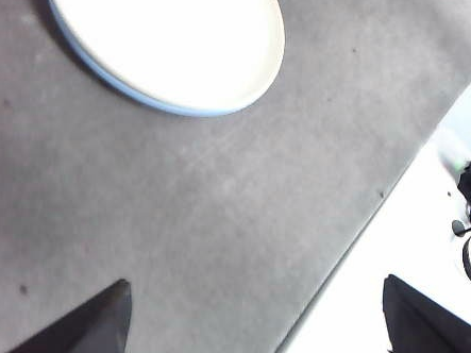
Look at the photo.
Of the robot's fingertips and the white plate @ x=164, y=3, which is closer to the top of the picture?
the white plate @ x=164, y=3
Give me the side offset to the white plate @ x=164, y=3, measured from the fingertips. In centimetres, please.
8.2 cm left
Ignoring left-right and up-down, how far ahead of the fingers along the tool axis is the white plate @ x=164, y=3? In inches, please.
around 13.1 in
